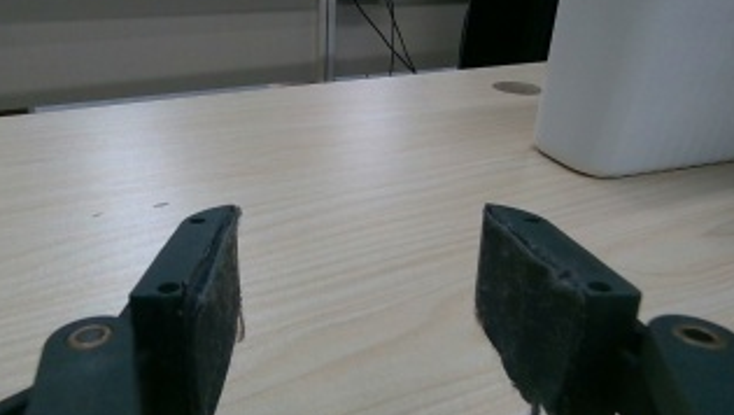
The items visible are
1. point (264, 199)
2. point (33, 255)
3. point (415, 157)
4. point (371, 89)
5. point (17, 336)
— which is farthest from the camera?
point (371, 89)

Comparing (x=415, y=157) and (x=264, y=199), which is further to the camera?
(x=415, y=157)

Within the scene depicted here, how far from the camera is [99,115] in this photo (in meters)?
0.377

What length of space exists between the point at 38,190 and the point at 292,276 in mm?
164

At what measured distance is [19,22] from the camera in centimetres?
119.5

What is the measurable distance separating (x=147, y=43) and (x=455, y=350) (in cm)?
145.0

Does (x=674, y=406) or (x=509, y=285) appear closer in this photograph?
(x=674, y=406)

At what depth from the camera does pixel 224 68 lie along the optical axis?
1.519m

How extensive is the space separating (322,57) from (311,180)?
4.744 ft

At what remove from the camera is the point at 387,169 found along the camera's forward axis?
0.323m

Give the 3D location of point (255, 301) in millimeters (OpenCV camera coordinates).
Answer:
(-45, 38, 200)

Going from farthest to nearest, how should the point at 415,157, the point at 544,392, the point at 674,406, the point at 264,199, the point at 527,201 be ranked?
the point at 415,157 → the point at 527,201 → the point at 264,199 → the point at 544,392 → the point at 674,406

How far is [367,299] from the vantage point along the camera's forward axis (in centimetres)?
20.8

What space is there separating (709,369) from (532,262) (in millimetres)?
29

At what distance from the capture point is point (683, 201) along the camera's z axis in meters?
0.310

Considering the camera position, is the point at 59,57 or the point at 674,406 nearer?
the point at 674,406

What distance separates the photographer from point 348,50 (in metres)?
1.690

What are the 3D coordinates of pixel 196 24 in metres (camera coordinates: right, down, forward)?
(-0.492, -0.529, 1.418)

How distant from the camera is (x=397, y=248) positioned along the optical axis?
0.242m

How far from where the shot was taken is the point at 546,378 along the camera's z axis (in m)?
0.084

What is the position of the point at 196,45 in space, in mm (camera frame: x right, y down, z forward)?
(-501, -477, 1445)

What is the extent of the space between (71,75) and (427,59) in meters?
1.171

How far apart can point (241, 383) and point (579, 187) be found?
0.239 m
